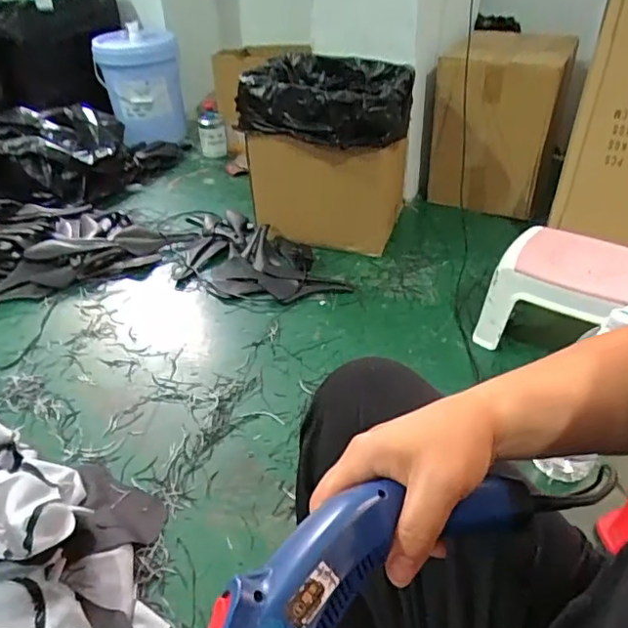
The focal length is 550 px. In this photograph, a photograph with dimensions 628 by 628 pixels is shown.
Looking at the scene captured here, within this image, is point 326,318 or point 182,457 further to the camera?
point 326,318

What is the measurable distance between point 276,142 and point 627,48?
2.685ft

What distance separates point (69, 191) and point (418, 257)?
1.049 metres

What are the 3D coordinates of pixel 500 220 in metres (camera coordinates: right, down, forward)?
(0.544, -0.273, 1.593)

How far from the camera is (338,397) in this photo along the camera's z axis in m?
0.506

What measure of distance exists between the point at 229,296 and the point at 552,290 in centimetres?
70.7

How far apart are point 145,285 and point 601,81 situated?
1189 millimetres

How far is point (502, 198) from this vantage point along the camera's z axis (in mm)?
1574

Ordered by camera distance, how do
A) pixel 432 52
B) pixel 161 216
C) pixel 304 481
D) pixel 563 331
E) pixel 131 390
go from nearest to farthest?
pixel 304 481 < pixel 131 390 < pixel 563 331 < pixel 161 216 < pixel 432 52

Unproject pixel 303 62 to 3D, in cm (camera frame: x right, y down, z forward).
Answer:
(-2.6, -61.7, 134.9)

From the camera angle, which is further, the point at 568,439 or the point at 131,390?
the point at 131,390

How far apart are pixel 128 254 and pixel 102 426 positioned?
54.4 cm

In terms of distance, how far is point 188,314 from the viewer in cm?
127.8

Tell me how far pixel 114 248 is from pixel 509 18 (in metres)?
1.598

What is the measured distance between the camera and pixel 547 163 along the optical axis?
1.590m

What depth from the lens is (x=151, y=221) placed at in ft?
5.226

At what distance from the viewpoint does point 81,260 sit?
4.477 feet

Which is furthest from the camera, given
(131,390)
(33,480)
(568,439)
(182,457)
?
(131,390)

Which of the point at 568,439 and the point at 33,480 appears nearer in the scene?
the point at 568,439

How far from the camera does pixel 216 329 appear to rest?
1.239m

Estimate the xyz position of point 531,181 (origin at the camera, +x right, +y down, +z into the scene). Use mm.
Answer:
(632, -385, 1586)

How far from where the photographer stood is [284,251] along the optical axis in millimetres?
1446

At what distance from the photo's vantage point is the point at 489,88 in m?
1.398
